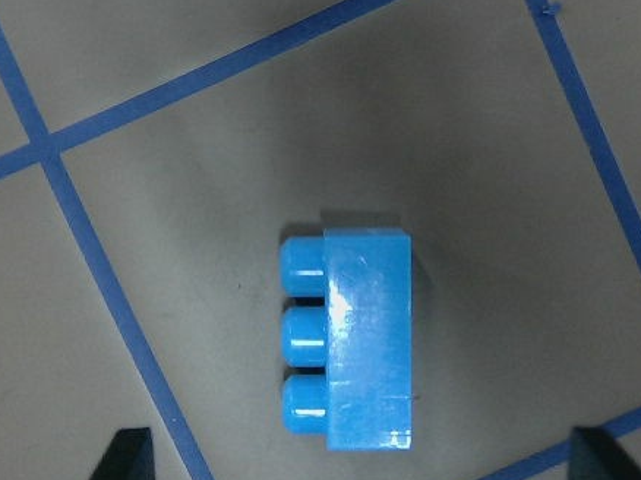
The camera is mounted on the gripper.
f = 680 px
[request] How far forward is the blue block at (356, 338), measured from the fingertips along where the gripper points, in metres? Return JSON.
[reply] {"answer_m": 0.133}
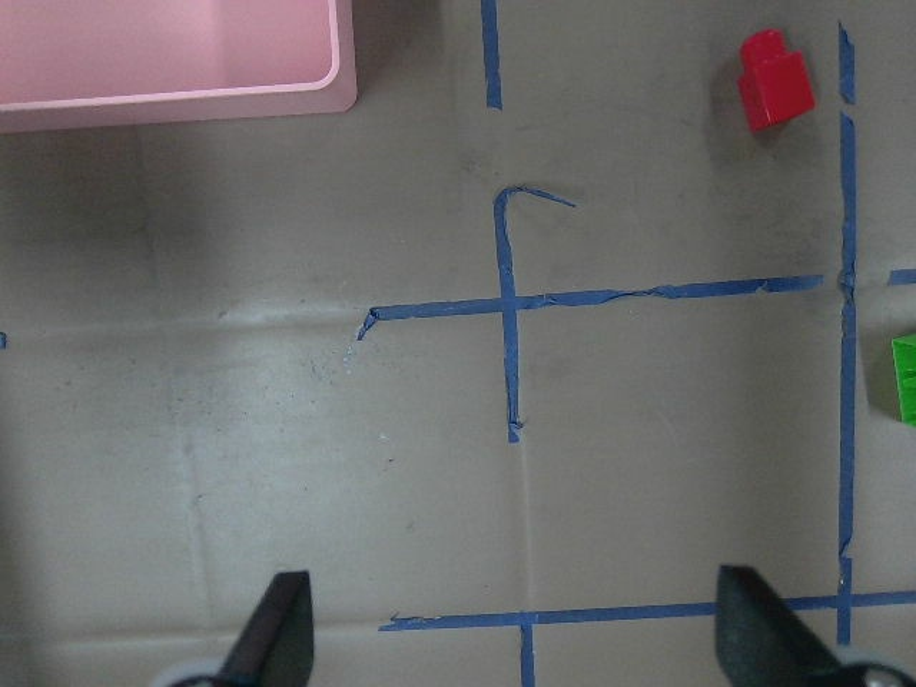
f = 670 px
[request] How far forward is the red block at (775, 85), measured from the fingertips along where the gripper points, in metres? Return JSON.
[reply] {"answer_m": 0.281}
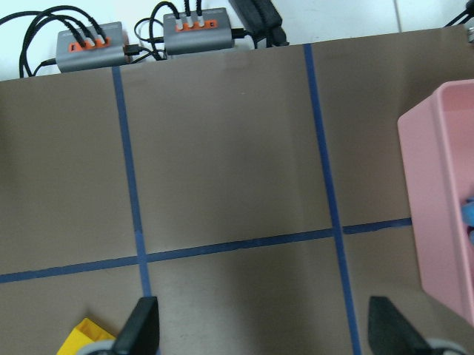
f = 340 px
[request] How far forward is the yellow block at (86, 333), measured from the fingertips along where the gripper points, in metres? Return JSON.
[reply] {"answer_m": 0.206}
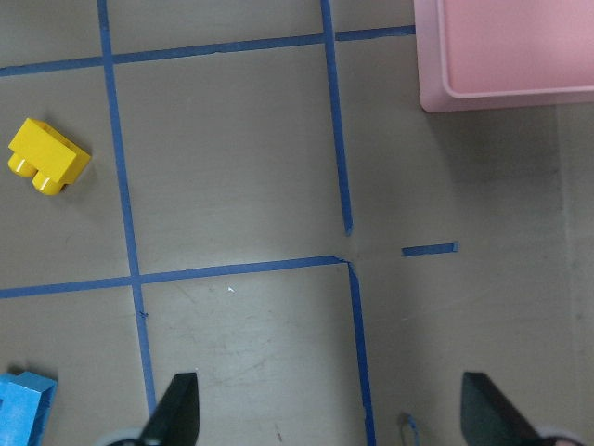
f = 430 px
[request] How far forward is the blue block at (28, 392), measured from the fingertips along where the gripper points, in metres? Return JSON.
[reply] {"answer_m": 0.274}
